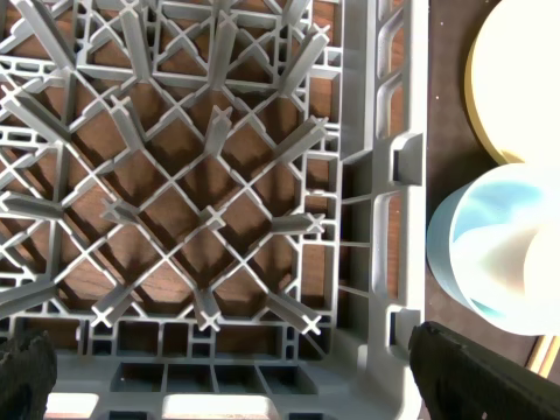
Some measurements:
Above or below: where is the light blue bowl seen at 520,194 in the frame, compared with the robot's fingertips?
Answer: above
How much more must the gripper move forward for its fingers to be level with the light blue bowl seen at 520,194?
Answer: 7.6 inches
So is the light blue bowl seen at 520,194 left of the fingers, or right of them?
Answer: right
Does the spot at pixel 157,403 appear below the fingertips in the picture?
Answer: yes
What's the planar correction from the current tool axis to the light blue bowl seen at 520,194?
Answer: right: 8.8 inches, down: 1.7 inches
